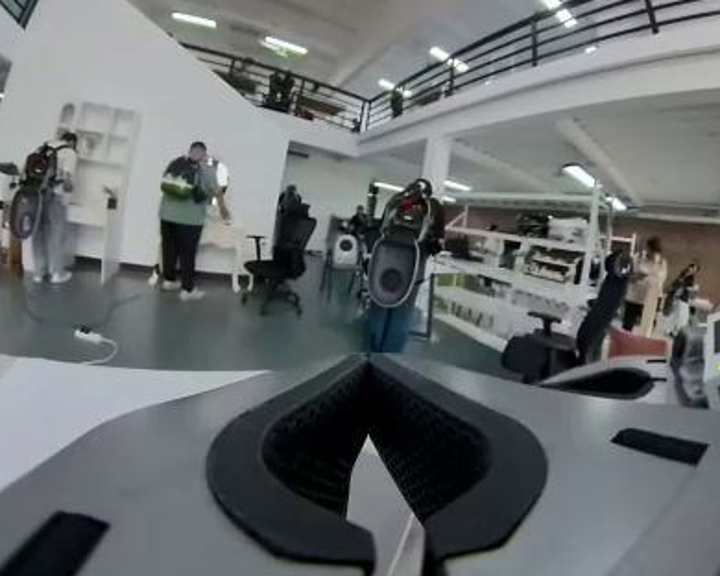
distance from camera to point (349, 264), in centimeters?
357 centimeters
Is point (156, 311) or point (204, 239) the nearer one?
point (156, 311)
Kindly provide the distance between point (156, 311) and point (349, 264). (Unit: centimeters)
222 centimeters
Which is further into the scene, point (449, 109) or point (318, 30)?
point (318, 30)
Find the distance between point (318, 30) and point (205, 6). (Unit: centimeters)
295 centimeters
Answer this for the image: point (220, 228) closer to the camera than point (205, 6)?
yep
